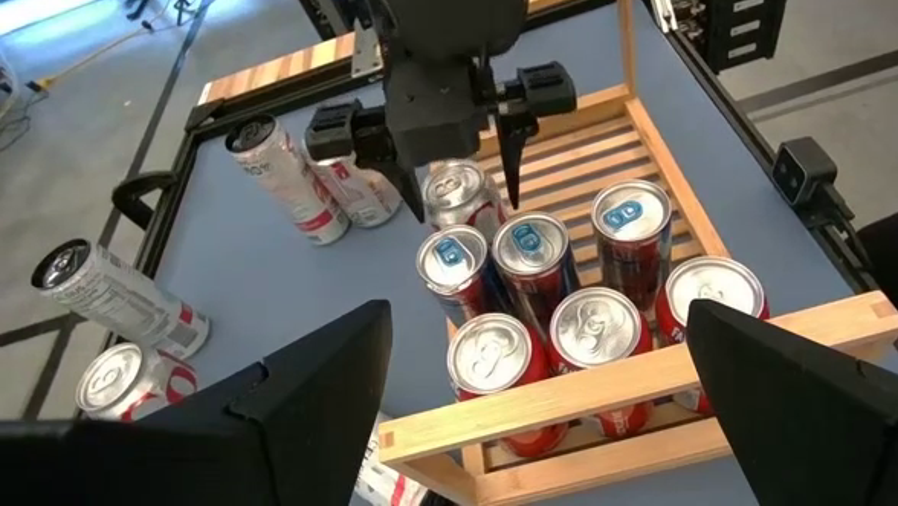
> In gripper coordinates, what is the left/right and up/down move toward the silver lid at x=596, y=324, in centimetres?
right by 5 cm, then down by 10 cm
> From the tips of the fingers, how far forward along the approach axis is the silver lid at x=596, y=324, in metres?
approximately 0.17 m
